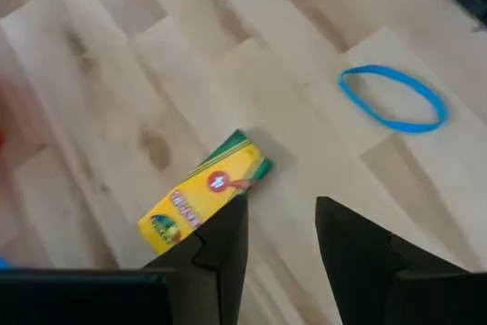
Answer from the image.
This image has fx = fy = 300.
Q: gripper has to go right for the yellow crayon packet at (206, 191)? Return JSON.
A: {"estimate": false}
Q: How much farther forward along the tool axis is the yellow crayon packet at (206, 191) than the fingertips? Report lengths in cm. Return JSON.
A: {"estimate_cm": 8.4}
